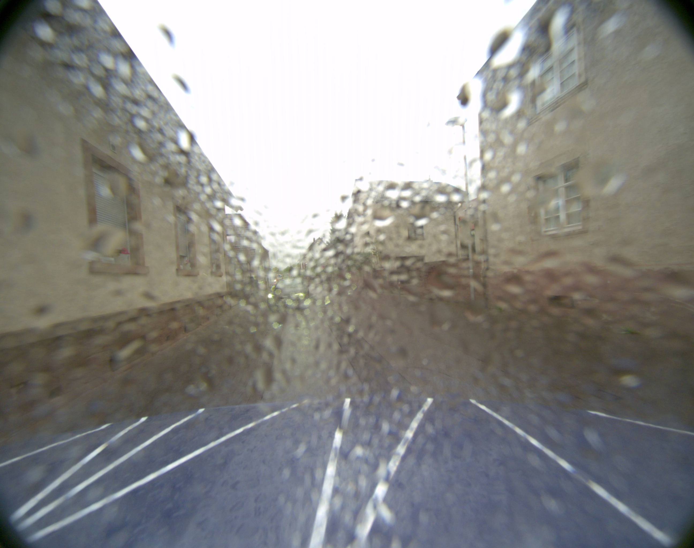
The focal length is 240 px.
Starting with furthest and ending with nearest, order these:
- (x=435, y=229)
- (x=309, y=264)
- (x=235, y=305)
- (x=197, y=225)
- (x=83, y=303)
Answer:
(x=309, y=264) > (x=435, y=229) > (x=235, y=305) > (x=197, y=225) > (x=83, y=303)

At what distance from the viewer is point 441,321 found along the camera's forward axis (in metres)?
7.15

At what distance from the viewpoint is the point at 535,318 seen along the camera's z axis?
6159 mm

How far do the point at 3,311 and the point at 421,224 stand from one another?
63.2 feet

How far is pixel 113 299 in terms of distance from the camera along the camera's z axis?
4.21 m

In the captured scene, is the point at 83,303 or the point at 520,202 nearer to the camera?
the point at 83,303

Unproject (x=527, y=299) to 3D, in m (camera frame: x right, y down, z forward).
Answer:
(4.64, 0.59, 6.31)

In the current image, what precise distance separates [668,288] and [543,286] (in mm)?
2086

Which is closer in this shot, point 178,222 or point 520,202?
point 520,202

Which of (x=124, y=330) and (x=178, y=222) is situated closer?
(x=124, y=330)

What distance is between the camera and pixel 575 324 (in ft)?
17.1

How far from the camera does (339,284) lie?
27.5 meters

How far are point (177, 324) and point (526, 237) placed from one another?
934cm

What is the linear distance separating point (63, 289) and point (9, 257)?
0.72m

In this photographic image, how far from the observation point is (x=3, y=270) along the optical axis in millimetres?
2668

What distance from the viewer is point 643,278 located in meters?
4.11

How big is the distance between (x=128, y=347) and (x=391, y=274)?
15.6 meters

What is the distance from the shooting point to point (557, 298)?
18.3ft

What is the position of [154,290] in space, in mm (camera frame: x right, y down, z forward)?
(-4362, 322, 5490)

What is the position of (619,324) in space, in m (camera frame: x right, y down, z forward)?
(5.01, 0.89, 4.50)

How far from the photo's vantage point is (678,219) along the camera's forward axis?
3.75 m

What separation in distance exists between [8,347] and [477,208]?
994 cm

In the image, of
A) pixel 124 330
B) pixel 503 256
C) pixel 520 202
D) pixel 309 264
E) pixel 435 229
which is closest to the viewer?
pixel 124 330
